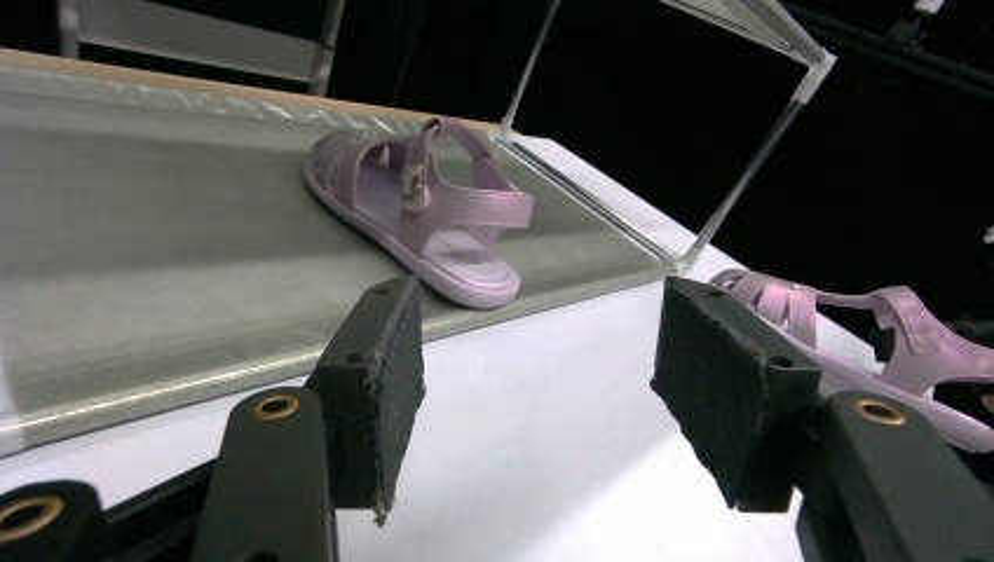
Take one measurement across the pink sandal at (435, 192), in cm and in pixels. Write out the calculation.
Actual size: about 8.4 cm
Opposite edges: (390, 252), (477, 138)
Apparent size = sqrt((477 - 390)^2 + (252 - 138)^2) = 143 px
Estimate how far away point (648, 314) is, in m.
0.363
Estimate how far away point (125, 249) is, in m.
0.214
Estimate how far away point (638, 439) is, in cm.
24.8
